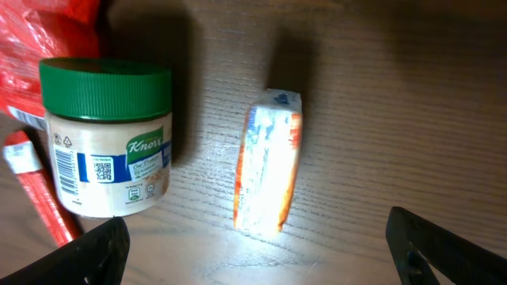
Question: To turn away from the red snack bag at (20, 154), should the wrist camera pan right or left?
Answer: right

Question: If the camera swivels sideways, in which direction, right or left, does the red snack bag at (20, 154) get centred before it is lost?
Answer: left

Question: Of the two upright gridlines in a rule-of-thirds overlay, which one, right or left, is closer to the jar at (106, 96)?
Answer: left

